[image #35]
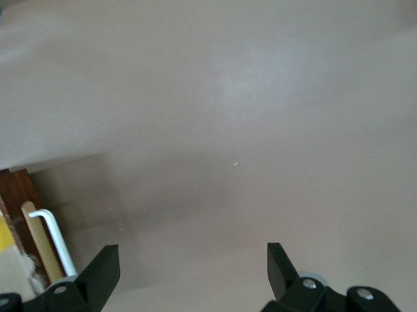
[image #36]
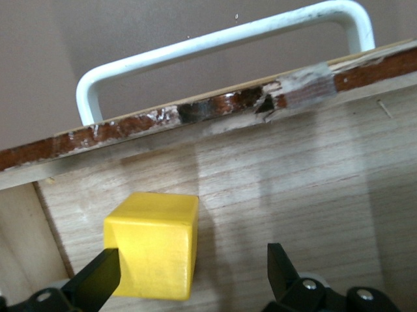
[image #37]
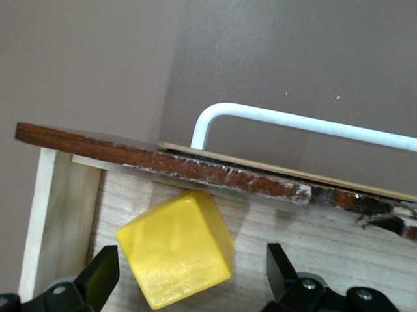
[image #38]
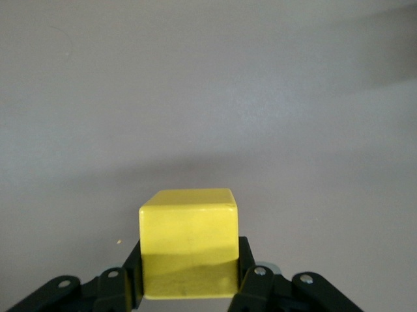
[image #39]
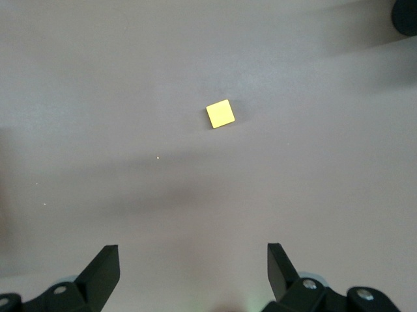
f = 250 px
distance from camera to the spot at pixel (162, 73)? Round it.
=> 56cm.
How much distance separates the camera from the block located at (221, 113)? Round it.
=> 53cm.
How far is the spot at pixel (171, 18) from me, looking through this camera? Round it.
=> 54cm.
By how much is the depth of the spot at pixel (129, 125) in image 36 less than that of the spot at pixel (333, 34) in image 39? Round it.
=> 44cm.
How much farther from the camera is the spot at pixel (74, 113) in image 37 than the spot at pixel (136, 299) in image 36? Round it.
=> 11cm.
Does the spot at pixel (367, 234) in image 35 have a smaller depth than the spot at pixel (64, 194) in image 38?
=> No.
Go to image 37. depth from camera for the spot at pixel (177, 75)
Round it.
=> 29cm.
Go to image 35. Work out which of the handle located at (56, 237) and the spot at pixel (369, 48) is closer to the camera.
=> The handle located at (56, 237).
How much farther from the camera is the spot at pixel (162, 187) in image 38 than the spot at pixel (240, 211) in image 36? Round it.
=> 20cm.
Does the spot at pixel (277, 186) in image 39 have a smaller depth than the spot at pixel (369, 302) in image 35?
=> No.
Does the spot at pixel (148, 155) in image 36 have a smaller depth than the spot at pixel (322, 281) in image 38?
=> No.
